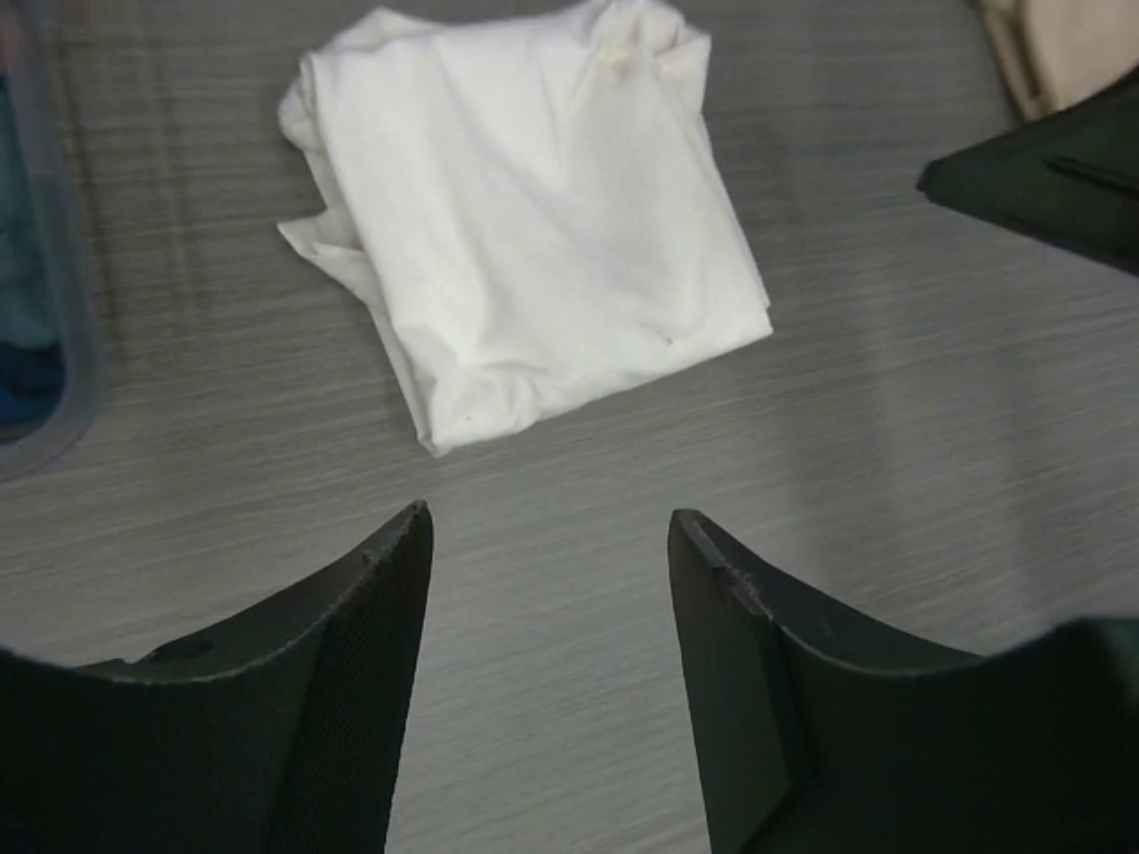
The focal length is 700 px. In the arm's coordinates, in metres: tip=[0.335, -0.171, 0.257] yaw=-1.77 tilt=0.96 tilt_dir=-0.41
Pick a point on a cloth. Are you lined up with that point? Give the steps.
Cloth: at (527, 223)
Going straight down, the gripper lands at: (430, 487)
Error right in the image ≈ 0.044 m
Error up in the image ≈ 0.137 m
Image right, in the arm's axes = (cos(yaw), sin(yaw)) = (cos(-1.77), sin(-1.77)) = (-0.198, -0.980)
Image up, in the arm's axes = (-sin(yaw), cos(yaw)) = (0.980, -0.198)
Move = error right · image right + error up · image up = 0.044 · (-0.198, -0.980) + 0.137 · (0.980, -0.198) = (0.126, -0.070) m
Goal = tip + move = (0.335, -0.171) + (0.126, -0.070) = (0.461, -0.241) m
Distance to move = √(0.126² + (-0.070)²) = 0.144 m
Lined up (within 0.02 m)? 0.144 ≥ 0.02, so no
